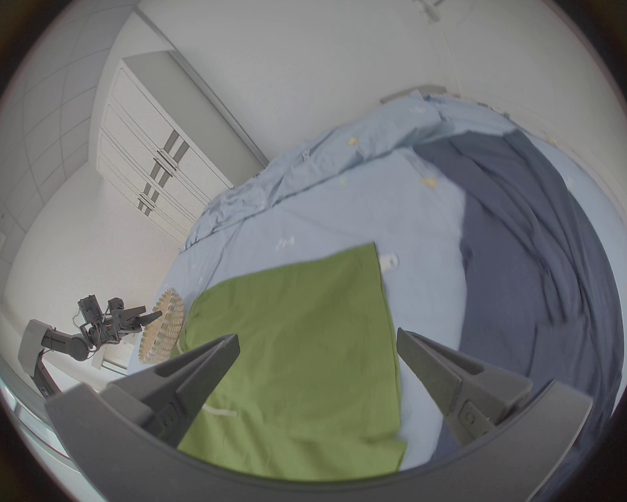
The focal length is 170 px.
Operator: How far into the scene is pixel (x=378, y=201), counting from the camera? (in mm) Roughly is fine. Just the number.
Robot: 317
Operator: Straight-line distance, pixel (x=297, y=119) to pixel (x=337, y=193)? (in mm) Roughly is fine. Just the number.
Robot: 1238
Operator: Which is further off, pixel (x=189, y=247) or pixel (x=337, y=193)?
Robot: pixel (x=189, y=247)
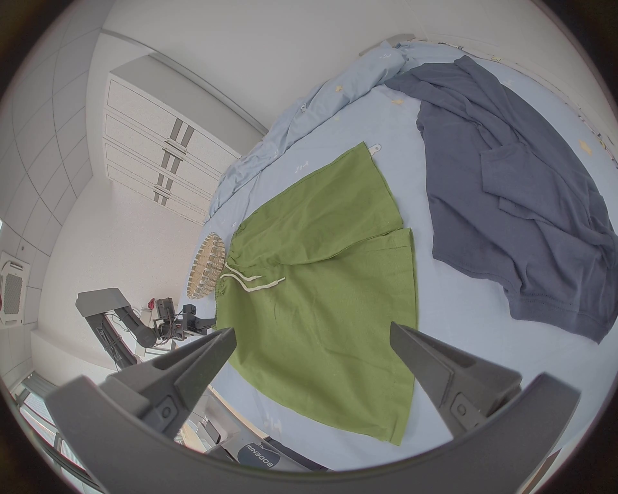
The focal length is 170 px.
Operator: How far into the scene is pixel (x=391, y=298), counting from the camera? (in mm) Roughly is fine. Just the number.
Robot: 186
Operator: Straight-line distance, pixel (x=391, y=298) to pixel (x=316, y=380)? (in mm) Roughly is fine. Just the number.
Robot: 154
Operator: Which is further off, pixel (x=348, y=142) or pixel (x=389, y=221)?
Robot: pixel (x=348, y=142)
